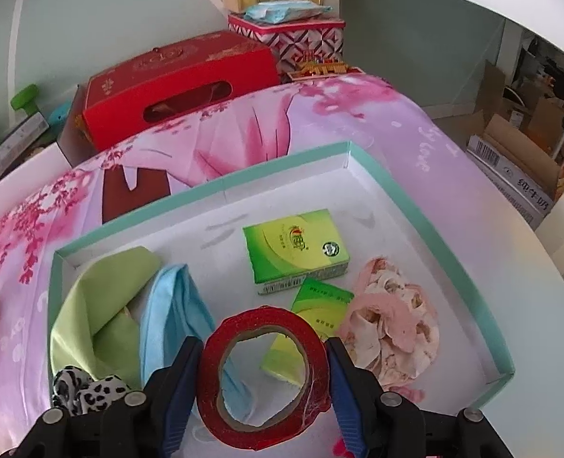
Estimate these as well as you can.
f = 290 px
[request] If I'm looking through this camera, how far away is the pale pink scrunchie in m? It may not be in the frame, in which case answer 'None'.
[reply] 0.123m
